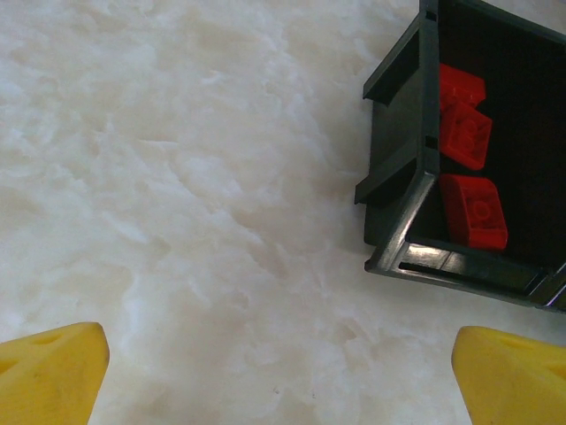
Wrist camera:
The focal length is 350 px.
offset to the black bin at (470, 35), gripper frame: 5 inches to the right, then 3 inches up, then 8 inches forward
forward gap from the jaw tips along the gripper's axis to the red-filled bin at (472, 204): 6 inches
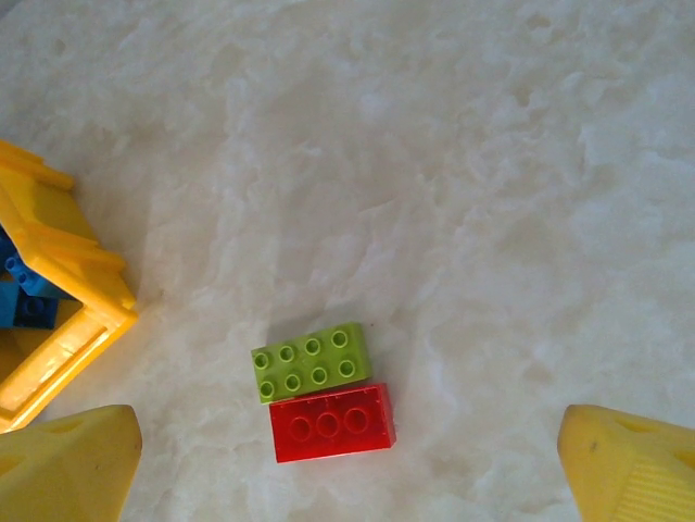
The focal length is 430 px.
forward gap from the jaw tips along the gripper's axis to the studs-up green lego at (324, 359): 5 inches
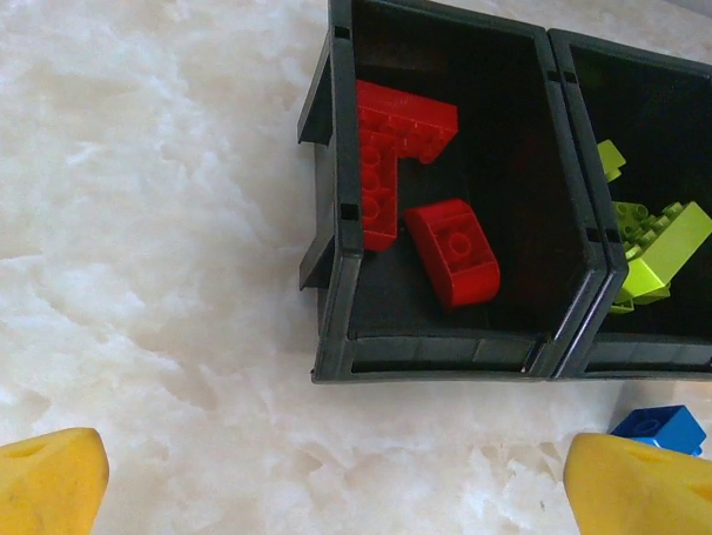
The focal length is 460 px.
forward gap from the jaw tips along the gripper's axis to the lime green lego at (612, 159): 9 inches
